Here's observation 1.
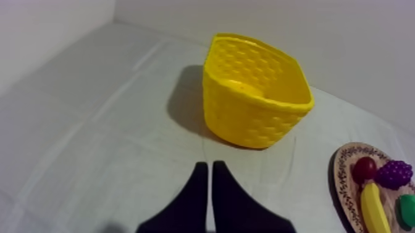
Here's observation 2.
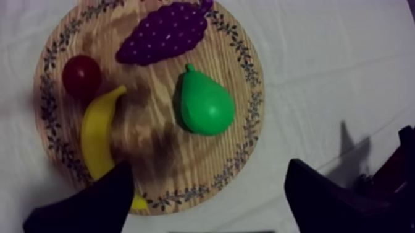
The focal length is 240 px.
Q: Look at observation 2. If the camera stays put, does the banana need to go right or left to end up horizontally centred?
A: right
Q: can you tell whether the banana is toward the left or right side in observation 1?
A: right
